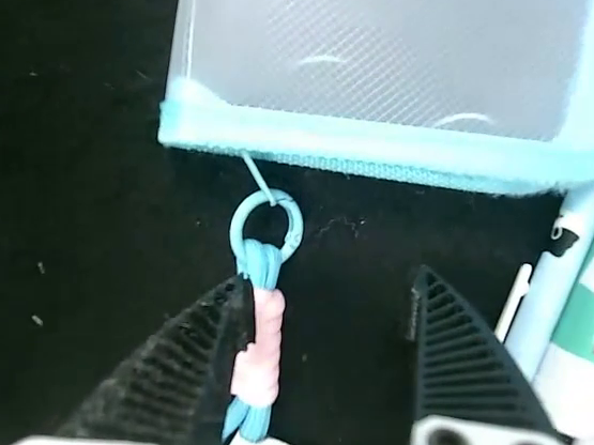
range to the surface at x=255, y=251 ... 5.7 inches.
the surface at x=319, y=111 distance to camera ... 5.9 inches.
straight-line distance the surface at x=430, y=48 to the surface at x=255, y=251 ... 3.2 inches.
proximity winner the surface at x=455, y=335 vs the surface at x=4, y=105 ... The surface at x=455, y=335.
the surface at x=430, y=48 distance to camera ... 5.8 inches.
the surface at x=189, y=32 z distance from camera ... 5.8 inches.
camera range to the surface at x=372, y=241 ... 6.1 inches.
